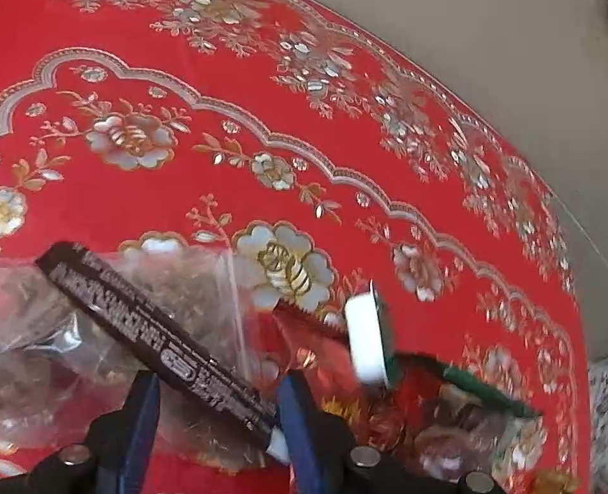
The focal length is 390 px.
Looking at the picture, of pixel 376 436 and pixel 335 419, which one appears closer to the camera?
pixel 335 419

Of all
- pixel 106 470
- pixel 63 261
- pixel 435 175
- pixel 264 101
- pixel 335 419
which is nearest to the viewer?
pixel 106 470

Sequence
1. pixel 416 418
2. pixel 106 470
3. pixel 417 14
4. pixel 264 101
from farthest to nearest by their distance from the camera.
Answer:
pixel 417 14 → pixel 264 101 → pixel 416 418 → pixel 106 470

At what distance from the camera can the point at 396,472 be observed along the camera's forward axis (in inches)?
2.85

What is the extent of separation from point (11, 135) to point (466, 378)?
26.2cm

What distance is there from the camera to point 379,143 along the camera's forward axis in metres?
0.321

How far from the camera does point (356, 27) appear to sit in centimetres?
45.7

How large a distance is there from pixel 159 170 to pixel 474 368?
0.803 ft

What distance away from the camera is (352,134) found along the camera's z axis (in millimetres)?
305

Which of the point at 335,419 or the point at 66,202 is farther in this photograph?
the point at 66,202

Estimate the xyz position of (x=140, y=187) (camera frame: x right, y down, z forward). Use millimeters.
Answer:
(-80, -31, 183)

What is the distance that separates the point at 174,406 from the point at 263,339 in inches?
2.14

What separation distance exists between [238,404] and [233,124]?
17.5 centimetres

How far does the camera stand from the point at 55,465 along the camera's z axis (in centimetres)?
5.8

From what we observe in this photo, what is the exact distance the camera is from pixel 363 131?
0.317m

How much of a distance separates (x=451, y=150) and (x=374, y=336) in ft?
0.981

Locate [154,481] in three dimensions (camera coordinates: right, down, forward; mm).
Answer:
(-54, 91, 124)

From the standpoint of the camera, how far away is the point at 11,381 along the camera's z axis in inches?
4.22

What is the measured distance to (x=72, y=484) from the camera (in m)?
0.055

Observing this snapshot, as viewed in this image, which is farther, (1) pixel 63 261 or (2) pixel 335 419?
(1) pixel 63 261

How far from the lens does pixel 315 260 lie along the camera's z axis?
0.220 m

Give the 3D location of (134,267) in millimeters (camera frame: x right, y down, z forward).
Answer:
(-70, 8, 152)

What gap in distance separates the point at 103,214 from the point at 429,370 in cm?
17.6
